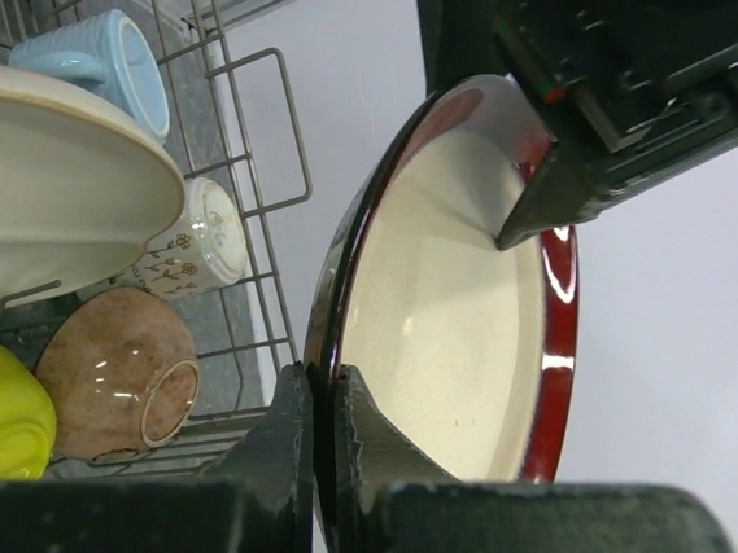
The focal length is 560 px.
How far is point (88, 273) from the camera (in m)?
0.349
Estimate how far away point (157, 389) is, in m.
0.369
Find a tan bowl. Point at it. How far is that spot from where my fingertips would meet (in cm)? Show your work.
Where the fingertips would meet: at (328, 375), depth: about 15.0 cm
Tan bowl: at (117, 372), depth: about 35.4 cm
Forward = object depth - fingertip depth = 35.4 - 15.0 = 20.4 cm
Right of the fingertips: about -13.6 cm
Down from the fingertips: about 2.1 cm
Straight-line distance = sqrt(forward^2 + right^2 + down^2) = sqrt(20.4^2 + (-13.6)^2 + 2.1^2) = 24.6 cm
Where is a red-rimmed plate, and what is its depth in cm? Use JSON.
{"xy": [441, 311], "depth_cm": 20.5}
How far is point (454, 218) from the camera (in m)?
0.204
